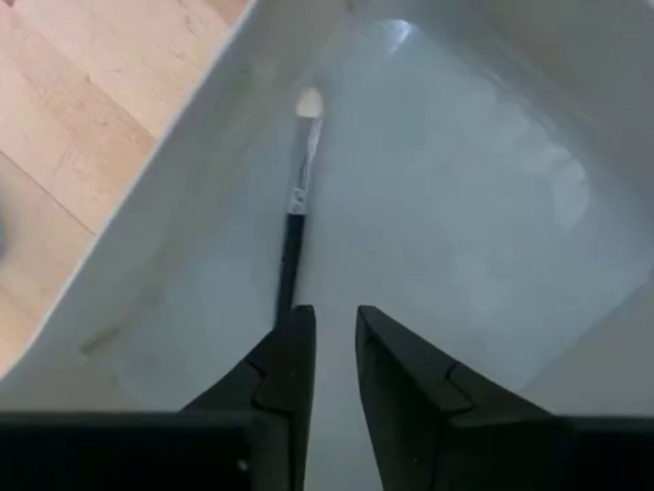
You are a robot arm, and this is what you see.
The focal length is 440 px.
Along the tool's pointing axis, how far past the tip is the grey bin at column 499, row 192 (m)? -> I'd say 0.04m.
How far does the grey bin at column 499, row 192 sit to either side of the jaws (m)? -> Something like 0.05m to the right.
wrist cam says up or down from the gripper's centerline for the grey bin at column 499, row 192? -> Go up to aim at the grey bin at column 499, row 192.
